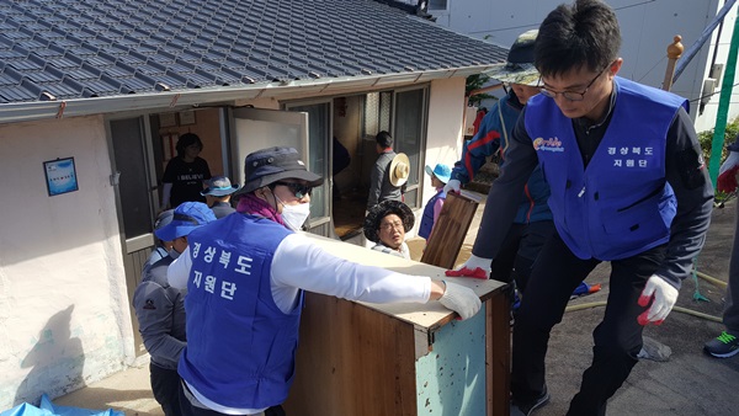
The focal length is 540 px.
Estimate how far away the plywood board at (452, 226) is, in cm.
275.6
